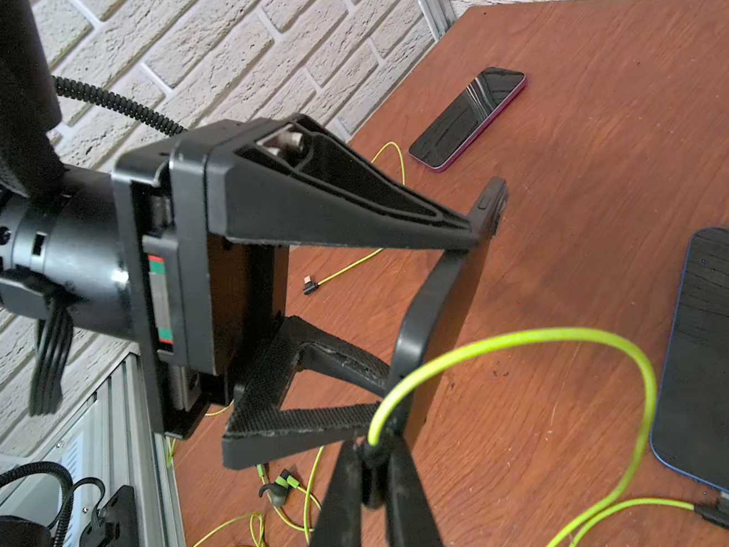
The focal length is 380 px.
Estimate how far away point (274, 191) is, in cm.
9.3
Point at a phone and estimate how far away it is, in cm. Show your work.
Position in the image: (497, 85)
Endpoints: (422, 163), (511, 70)
Size in the image = √((511 - 422)² + (163 - 70)²) = 129 px
Actual size ≈ 14.5 cm
Depth = focal length × actual size / size in the image = 380 × 14.5 / 129 = 42.7 cm
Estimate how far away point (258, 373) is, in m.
0.144
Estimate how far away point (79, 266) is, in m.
0.113
